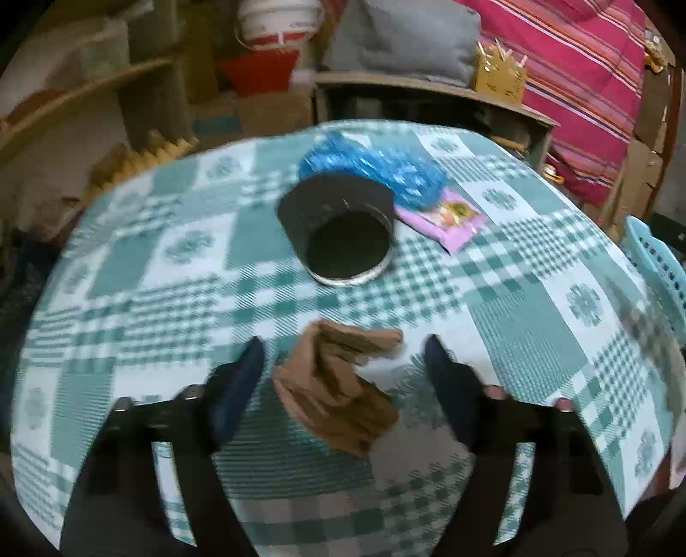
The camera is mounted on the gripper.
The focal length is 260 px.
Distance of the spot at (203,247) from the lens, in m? 0.199 m.
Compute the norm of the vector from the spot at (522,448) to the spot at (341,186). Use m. 0.193 m.
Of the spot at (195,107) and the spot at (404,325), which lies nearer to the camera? The spot at (404,325).
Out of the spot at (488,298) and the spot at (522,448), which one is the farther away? The spot at (488,298).
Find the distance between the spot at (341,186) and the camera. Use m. 0.168 m.
